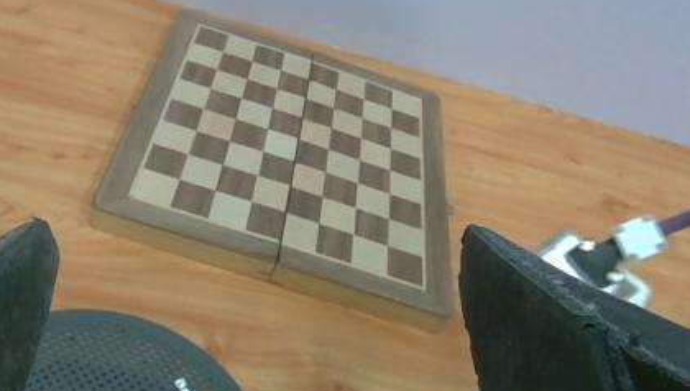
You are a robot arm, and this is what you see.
Along the camera's viewing axis, the surface at (421, 43) is 808 mm out.
The distance from the camera to the surface at (306, 32) is 787 mm.
Measured from the camera, the surface at (194, 219) is 529 mm away.
Comparing the surface at (36, 247) and the surface at (291, 124), the smaller distance from the camera belongs to the surface at (36, 247).
Between the surface at (469, 257) and the surface at (298, 378), the one that lies farther from the camera is the surface at (298, 378).
Measured point to point, the surface at (469, 257) and the surface at (291, 124) are 508 mm apart.
